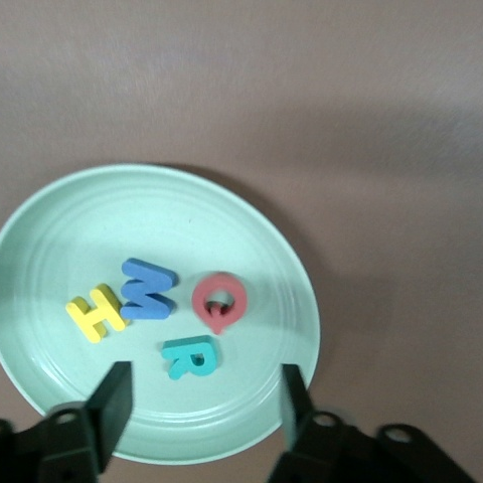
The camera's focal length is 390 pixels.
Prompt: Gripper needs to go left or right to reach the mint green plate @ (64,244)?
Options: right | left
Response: left

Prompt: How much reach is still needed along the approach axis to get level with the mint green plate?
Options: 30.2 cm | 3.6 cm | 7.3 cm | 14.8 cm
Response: 7.3 cm

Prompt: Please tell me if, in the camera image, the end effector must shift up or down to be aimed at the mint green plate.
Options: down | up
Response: up

